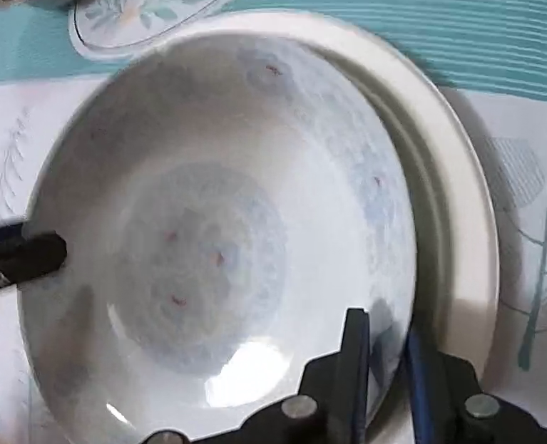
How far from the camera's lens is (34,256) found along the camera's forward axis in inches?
6.38

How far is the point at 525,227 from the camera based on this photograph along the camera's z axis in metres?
0.133

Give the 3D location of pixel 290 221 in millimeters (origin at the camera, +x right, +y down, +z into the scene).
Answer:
(6, 0, 156)

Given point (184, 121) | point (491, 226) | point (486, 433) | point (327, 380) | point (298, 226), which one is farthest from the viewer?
point (184, 121)

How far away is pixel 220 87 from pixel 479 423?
145mm

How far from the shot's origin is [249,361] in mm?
156

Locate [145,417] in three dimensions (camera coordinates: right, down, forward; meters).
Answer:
(-0.058, 0.081, 0.167)

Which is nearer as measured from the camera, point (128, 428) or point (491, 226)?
point (491, 226)

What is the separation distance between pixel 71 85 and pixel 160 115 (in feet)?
0.413

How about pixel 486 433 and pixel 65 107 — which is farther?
pixel 65 107

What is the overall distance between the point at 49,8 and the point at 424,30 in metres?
0.287

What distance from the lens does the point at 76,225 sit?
0.190m

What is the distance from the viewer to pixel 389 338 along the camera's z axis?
113mm

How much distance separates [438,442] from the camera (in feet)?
0.222

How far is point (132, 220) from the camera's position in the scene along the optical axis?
0.189m

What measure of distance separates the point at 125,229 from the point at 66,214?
0.103 ft

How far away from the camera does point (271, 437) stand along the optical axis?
7.2cm

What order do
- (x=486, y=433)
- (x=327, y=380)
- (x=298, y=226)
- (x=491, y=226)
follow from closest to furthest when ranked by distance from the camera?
1. (x=486, y=433)
2. (x=327, y=380)
3. (x=491, y=226)
4. (x=298, y=226)

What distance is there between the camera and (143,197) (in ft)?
0.617

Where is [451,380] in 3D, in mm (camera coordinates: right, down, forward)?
(37, 35, 84)

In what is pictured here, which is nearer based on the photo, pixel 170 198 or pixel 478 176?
pixel 478 176

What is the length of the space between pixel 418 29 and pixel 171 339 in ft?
0.544
